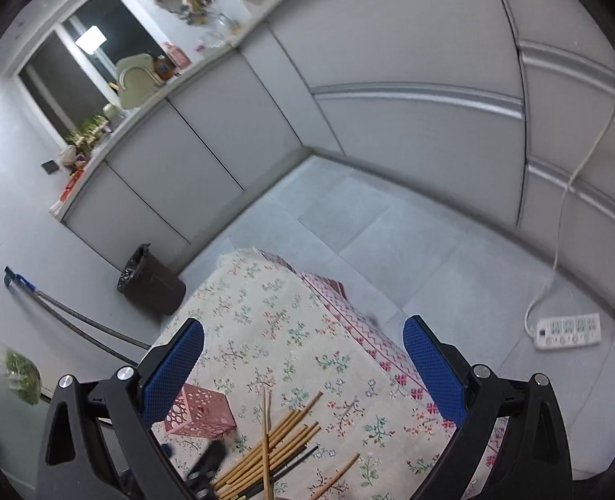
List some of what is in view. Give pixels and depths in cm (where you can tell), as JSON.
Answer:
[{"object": "white power strip", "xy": [570, 332]}, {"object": "dark bin", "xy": [151, 284], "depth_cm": 96.2}, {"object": "mop", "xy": [59, 304]}]

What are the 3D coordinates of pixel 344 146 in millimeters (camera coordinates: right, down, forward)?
(148, -415, 926)

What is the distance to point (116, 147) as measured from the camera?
2.624 ft

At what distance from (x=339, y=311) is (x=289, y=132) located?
109.4cm

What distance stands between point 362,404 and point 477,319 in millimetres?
383

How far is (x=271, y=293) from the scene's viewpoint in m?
0.454

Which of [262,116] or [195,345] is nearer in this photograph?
[195,345]

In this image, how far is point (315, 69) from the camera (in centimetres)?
63.8

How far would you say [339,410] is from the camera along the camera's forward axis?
0.275 metres

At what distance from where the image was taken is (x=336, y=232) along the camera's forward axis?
87.4 centimetres

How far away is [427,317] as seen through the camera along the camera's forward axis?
1.771 feet

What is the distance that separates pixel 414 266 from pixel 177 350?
656 millimetres

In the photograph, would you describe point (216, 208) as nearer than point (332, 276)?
No

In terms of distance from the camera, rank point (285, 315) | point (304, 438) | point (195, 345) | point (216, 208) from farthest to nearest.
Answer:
point (216, 208), point (285, 315), point (304, 438), point (195, 345)

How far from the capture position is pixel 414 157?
62.8 centimetres

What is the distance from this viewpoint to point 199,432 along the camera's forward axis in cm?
29.1

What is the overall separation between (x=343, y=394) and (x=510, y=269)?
524 millimetres

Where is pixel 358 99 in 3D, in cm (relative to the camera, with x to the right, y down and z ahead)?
(15.1, -44.1, 61.9)
